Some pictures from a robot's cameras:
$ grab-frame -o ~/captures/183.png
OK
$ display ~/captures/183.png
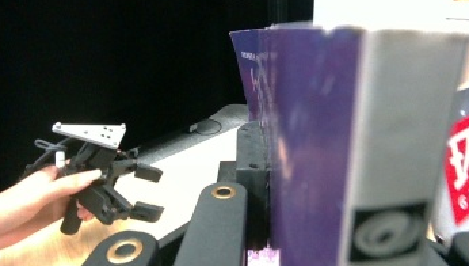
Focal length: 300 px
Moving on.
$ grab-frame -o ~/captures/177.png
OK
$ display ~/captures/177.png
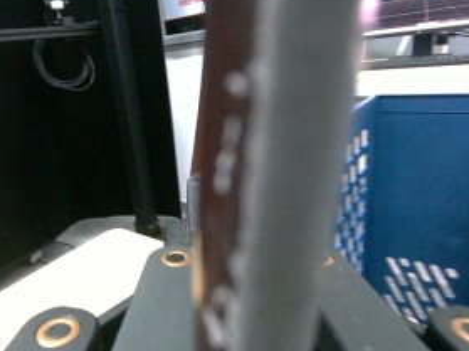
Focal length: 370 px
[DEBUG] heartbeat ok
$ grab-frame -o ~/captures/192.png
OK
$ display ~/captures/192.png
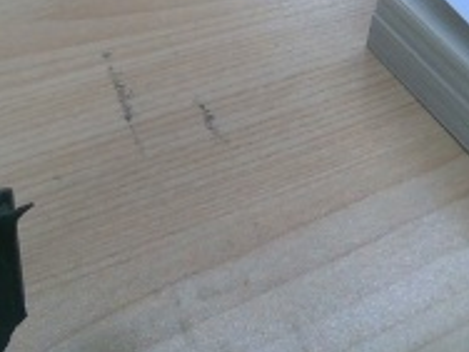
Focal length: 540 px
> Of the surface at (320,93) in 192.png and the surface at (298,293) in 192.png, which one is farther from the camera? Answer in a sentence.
Out of the surface at (298,293) in 192.png and the surface at (320,93) in 192.png, the one further from the camera is the surface at (320,93) in 192.png.
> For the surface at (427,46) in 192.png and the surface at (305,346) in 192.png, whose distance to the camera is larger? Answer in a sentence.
Measured from the camera, the farther of the surface at (427,46) in 192.png and the surface at (305,346) in 192.png is the surface at (427,46) in 192.png.
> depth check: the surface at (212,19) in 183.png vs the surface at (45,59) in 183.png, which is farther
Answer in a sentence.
Comparing the surface at (212,19) in 183.png with the surface at (45,59) in 183.png, the object at greater depth is the surface at (212,19) in 183.png.
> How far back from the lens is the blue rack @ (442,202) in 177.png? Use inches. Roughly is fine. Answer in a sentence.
The camera is separated from the blue rack @ (442,202) in 177.png by 11 inches.
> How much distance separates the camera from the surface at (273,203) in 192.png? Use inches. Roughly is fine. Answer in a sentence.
The surface at (273,203) in 192.png has a depth from the camera of 6 inches.
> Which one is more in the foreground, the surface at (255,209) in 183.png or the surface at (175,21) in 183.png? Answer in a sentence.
In the comparison between the surface at (255,209) in 183.png and the surface at (175,21) in 183.png, the closer to the camera is the surface at (255,209) in 183.png.
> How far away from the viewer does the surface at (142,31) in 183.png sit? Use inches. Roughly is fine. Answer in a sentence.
The camera is separated from the surface at (142,31) in 183.png by 54 inches.
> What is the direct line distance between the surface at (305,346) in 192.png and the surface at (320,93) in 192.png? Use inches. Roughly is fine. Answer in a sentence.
Measured in 3D, the distance from the surface at (305,346) in 192.png to the surface at (320,93) in 192.png is 3 inches.
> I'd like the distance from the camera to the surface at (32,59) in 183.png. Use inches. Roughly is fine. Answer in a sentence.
In camera coordinates, the surface at (32,59) in 183.png has a depth of 45 inches.
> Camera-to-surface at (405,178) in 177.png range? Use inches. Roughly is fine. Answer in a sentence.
The distance from the camera to the surface at (405,178) in 177.png is 12 inches.
